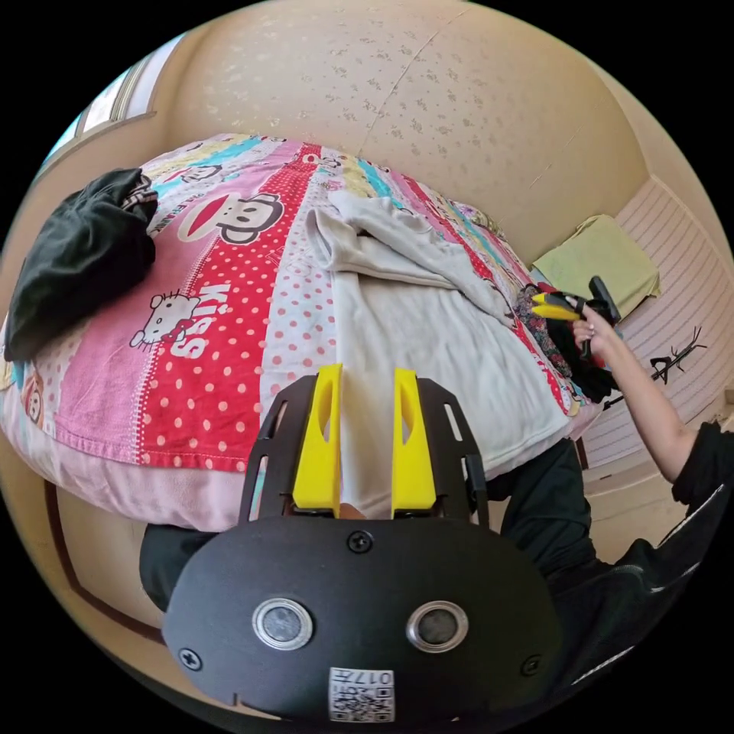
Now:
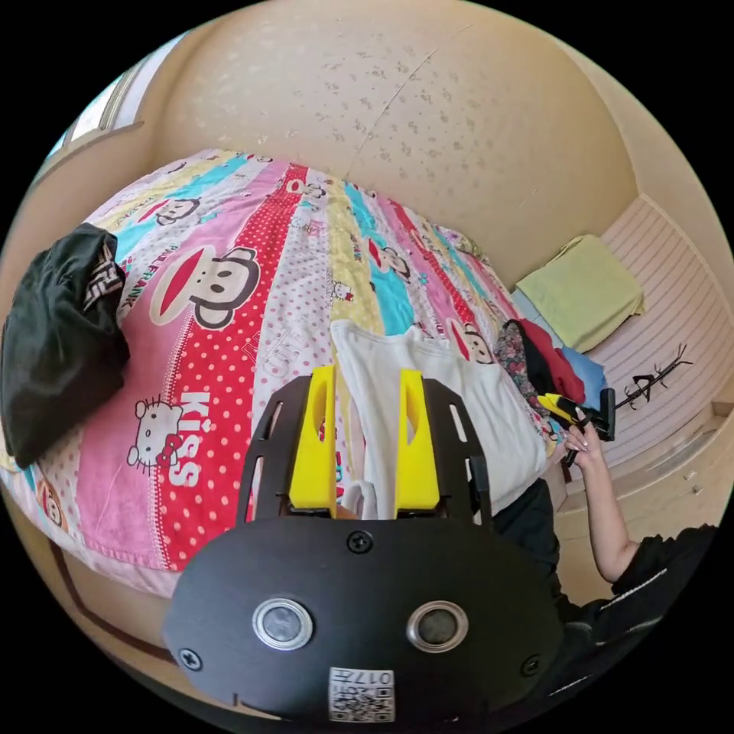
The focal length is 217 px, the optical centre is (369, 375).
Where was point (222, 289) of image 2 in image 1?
[247, 219]
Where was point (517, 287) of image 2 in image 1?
[534, 266]
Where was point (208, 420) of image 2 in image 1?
[225, 304]
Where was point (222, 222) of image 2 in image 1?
[244, 179]
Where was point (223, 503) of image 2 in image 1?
[225, 376]
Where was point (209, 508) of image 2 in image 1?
[206, 382]
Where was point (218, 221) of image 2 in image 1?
[241, 179]
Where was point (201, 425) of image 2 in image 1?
[217, 309]
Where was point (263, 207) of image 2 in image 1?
[282, 170]
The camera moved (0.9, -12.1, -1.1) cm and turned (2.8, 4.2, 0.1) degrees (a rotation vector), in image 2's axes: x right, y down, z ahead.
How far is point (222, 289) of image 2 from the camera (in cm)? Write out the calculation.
Match in image 1: (247, 219)
Lens distortion: too large to triangulate
Depth by eye ≈ 30.1 cm
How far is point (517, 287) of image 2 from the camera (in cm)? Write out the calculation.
Match in image 1: (534, 266)
Lens distortion: too large to triangulate
Depth by eye ≈ 199.0 cm
